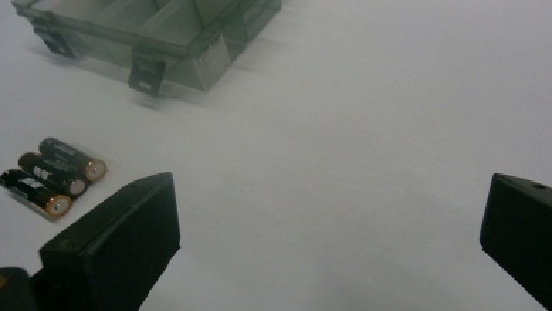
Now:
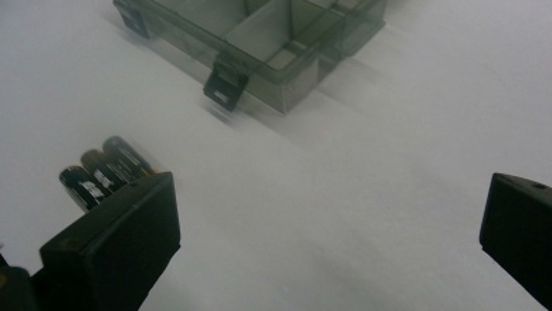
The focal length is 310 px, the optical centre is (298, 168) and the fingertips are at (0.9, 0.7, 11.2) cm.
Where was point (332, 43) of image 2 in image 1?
[234, 22]
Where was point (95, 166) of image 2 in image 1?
[33, 164]
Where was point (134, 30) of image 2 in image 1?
[60, 54]
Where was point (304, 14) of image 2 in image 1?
[210, 7]
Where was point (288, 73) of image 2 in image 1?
[195, 48]
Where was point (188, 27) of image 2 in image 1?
[103, 34]
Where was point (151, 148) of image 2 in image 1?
[84, 141]
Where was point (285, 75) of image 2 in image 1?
[193, 50]
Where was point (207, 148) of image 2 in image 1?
[139, 132]
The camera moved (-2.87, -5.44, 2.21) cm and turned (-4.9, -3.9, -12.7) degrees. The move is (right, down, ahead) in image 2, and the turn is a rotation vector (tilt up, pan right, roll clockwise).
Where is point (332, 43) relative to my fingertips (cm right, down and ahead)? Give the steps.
Match in image 1: (234, 22)
Lens distortion: small
Without the rotation = (234, 22) rotated by (4.9, 3.9, 12.7) degrees = (291, -19)
Shift in y = -19 - 43 = -62 px
Pixels from centre = -19 - 168 = -187 px
Depth = (focal length × move down - pixels from centre × move ahead) / shift = (310 × (-5.44) - (-187) × 2.21) / (-62) = (-1686.4 - (-413.27)) / (-62) = -1273.13 / (-62) = 20.5 cm
Right of the camera = (x - centre x) × depth / focal length = (332 - 298) × 20.5 / 310 = 2.2 cm
Down from the camera = (y - centre y) × depth / focal length = (43 - 168) × 20.5 / 310 = -8.3 cm
From the fingertips = (right, down, depth) - fingertips = (2.2, -8.3, 20.5) - (0.9, 0.7, 11.2) = (1.3, -9.0, 9.3) cm
Between the fingers? no
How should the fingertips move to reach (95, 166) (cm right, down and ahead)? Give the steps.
Match in image 1: (33, 164)
Lens distortion: small
Without the rotation = (33, 164) rotated by (4.9, 3.9, 12.7) degrees = (74, 85)
Shift in y = 85 - 166 = -81 px
Pixels from centre = 85 - 168 = -83 px
Depth = (focal length × move down - pixels from centre × move ahead) / shift = (310 × (-5.44) - (-83) × 2.21) / (-81) = (-1686.4 - (-183.43)) / (-81) = -1502.97 / (-81) = 18.6 cm
Right of the camera = (x - centre x) × depth / focal length = (95 - 298) × 18.6 / 310 = -12.2 cm
Down from the camera = (y - centre y) × depth / focal length = (166 - 168) × 18.6 / 310 = -0.1 cm
From the fingertips = (right, down, depth) - fingertips = (-12.2, -0.1, 18.6) - (0.9, 0.7, 11.2) = (-13.1, -0.8, 7.4) cm
Between the fingers? no
